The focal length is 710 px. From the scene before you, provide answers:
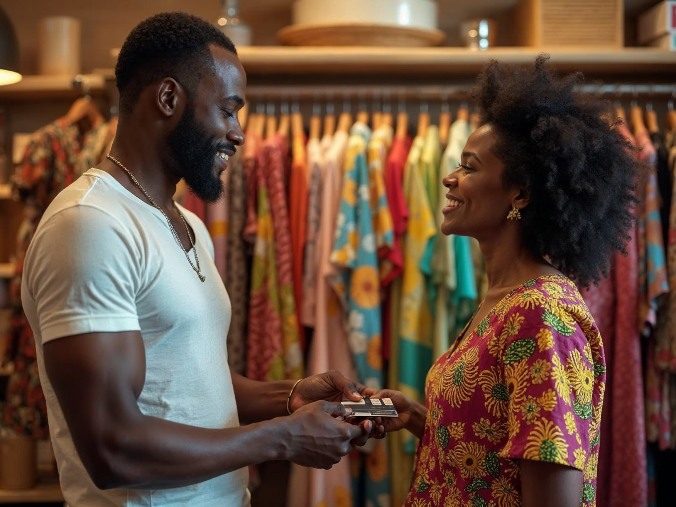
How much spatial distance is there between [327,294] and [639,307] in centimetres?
107

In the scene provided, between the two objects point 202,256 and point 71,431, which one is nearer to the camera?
point 71,431

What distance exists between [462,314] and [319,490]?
2.62 feet

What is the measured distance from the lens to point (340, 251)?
245cm

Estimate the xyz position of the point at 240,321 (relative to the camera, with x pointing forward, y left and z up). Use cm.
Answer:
(256, 35, -25)

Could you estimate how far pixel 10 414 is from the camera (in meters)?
2.65

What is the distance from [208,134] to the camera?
1.36 m

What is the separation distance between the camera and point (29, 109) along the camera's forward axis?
306 centimetres

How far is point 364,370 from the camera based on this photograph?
2.49 metres

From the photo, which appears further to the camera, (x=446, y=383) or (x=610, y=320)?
(x=610, y=320)

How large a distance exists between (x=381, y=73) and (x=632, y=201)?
161 centimetres

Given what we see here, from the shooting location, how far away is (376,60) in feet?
8.77

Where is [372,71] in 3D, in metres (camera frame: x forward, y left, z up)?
(2.83, -0.14, 0.73)

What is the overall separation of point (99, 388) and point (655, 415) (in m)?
2.05

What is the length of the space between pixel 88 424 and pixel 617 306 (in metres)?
1.95

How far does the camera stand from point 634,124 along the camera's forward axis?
2648mm

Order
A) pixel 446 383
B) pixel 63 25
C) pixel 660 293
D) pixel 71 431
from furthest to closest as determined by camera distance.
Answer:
pixel 63 25 > pixel 660 293 > pixel 446 383 > pixel 71 431

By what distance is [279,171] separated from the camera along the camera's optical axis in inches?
100.0

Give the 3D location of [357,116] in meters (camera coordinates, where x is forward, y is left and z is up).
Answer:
(2.87, -0.08, 0.56)

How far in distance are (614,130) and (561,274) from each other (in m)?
0.32

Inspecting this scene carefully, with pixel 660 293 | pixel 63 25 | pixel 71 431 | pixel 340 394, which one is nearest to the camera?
pixel 71 431

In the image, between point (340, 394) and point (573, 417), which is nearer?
point (573, 417)

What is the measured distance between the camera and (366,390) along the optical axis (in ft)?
5.56
